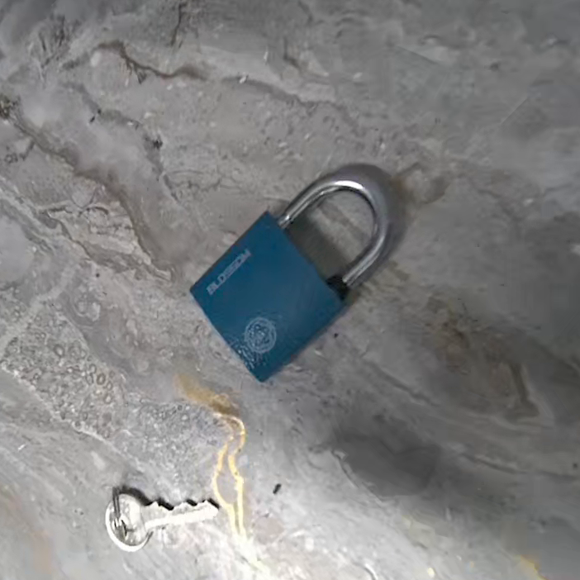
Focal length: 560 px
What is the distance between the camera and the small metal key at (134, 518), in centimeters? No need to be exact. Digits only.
20

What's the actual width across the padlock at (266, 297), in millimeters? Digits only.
35

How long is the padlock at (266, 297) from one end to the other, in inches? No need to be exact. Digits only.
3

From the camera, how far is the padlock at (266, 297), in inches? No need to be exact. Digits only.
7

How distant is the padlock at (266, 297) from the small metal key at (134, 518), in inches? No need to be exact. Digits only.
4

